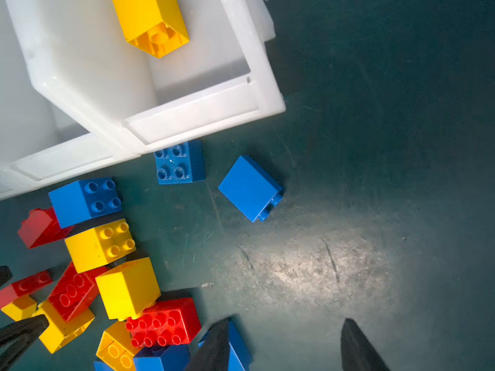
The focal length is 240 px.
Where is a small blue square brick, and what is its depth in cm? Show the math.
Pixel: (251, 189)
Edge pixels: (230, 169), (270, 207)
Span in the image = √((270 - 230)² + (207 - 169)²) = 55 px
True span ≈ 4.1 cm
Distance from the camera = focal length · true span / span in the image = 240 · 4.1 / 55 = 17.9 cm
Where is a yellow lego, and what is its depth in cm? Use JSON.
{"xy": [105, 243], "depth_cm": 21.1}
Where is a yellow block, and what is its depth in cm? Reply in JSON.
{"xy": [127, 286], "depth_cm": 20.8}
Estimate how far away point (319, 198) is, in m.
0.186
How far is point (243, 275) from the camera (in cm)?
21.3
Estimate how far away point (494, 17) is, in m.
0.144
